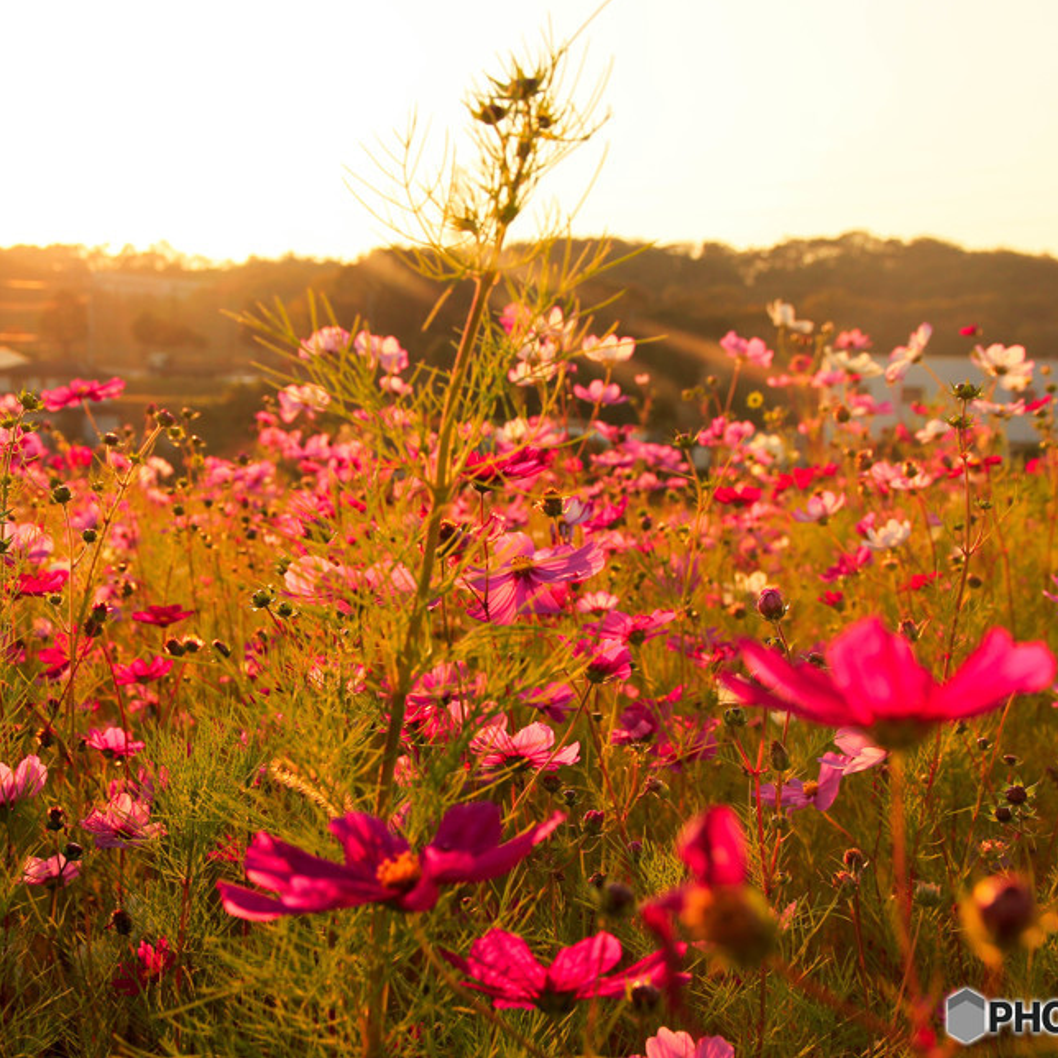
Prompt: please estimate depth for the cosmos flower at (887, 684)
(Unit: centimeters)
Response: The camera is separated from the cosmos flower at (887, 684) by 22.7 cm.

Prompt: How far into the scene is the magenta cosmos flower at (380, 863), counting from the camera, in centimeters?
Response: Along the camera's viewing axis, the magenta cosmos flower at (380, 863) is 30.7 cm out.

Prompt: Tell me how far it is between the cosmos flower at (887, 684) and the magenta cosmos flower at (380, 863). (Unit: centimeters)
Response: A string stretched from the cosmos flower at (887, 684) to the magenta cosmos flower at (380, 863) would measure 14.4 cm.

